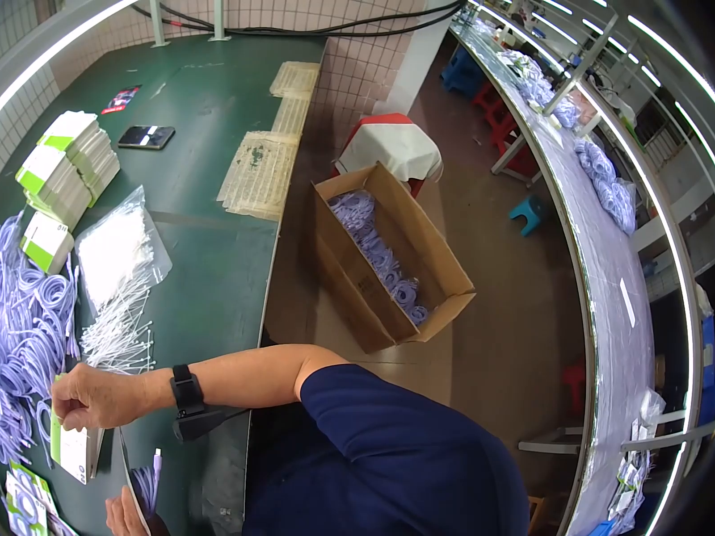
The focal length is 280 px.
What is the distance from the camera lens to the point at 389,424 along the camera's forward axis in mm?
204

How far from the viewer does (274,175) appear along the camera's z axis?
0.516 m

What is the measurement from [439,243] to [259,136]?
68.4cm

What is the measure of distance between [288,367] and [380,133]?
1.049 meters

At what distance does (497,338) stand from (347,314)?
98.8 centimetres

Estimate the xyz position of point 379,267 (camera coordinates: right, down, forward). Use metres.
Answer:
(0.092, 0.000, 1.165)

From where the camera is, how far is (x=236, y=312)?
48.7cm

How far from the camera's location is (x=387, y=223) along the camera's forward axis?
116.6 cm

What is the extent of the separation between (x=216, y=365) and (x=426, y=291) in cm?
100.5

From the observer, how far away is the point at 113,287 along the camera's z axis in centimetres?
33.9

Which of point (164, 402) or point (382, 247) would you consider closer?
point (164, 402)

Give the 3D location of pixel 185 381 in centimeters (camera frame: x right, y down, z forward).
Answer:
(-19.5, 13.4, 25.1)

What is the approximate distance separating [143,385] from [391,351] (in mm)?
1162

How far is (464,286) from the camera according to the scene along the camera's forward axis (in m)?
0.930

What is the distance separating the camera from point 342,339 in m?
1.231

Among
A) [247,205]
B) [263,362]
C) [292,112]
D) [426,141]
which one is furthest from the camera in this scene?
[426,141]

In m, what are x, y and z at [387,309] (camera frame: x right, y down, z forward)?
(0.092, 0.127, 0.828)

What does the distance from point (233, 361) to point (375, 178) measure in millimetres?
948

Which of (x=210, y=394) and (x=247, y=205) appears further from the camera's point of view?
(x=247, y=205)

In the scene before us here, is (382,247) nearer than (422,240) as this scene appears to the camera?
No

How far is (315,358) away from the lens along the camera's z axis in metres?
0.356

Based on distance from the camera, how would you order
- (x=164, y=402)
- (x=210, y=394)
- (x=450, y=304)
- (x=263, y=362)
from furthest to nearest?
(x=450, y=304) > (x=263, y=362) > (x=210, y=394) > (x=164, y=402)

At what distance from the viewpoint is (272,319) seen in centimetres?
132.1
